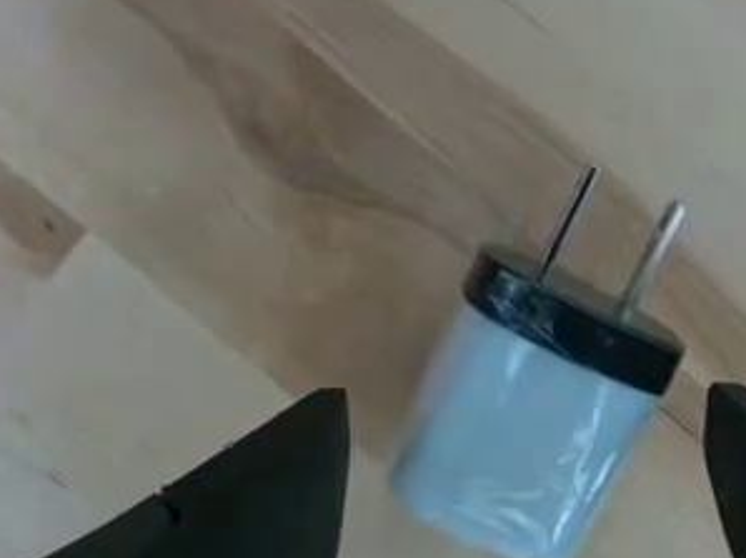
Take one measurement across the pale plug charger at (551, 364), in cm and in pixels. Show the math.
Physical span ≈ 2.8 cm
Endpoints: (454, 325), (656, 407)
Span in the image = √((656 − 454)² + (407 − 325)²) = 218 px
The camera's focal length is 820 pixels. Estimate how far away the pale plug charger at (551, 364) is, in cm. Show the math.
Depth = focal length × physical span / span in the image = 820 × 2.8 / 218 = 10.5 cm
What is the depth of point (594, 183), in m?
0.14
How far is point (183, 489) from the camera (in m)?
0.08
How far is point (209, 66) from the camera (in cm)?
13.3
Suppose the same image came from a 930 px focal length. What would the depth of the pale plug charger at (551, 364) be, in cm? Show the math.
Depth = focal length × physical span / span in the image = 930 × 2.8 / 218 = 11.9 cm
